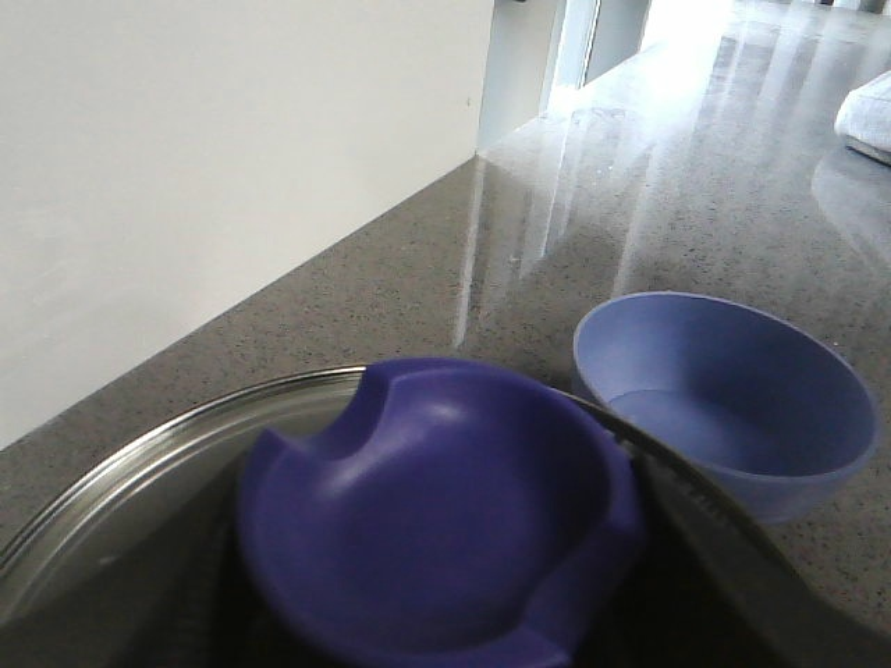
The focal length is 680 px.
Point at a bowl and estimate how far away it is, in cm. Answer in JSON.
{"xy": [746, 395], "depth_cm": 40.8}
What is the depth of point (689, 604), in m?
0.096
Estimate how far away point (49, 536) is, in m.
0.141
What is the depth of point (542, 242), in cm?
58.5
